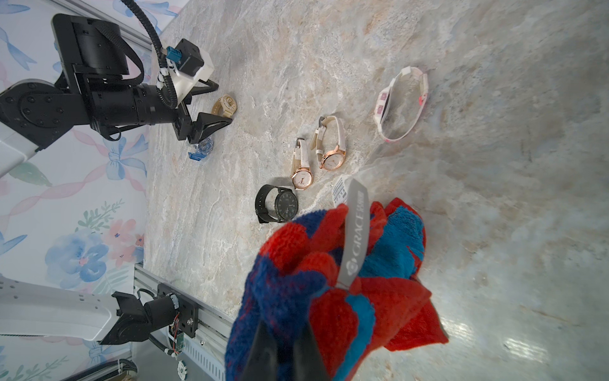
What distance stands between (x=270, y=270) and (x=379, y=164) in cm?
21.9

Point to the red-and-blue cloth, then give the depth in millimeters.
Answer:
[290,250], 81 millimeters

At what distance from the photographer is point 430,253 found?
0.720 ft

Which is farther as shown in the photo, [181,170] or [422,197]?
[181,170]

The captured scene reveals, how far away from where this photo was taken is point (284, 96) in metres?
0.351

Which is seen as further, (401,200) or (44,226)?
(44,226)

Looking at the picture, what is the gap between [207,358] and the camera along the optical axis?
44.5 cm

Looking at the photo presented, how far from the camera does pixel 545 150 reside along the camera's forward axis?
17.4 centimetres

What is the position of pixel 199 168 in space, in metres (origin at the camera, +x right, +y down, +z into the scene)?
(-0.217, -0.049, 0.505)

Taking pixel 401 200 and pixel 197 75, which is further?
pixel 197 75

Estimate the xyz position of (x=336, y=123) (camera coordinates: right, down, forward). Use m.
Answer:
(0.061, -0.085, 0.291)

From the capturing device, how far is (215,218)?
0.453 metres

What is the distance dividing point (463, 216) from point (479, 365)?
0.125 metres

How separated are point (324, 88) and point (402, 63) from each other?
0.331 ft

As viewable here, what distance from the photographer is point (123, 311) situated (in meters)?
0.413

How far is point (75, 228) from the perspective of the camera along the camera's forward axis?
0.617 m

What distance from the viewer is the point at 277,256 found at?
0.078 m

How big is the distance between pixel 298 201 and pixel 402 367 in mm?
218
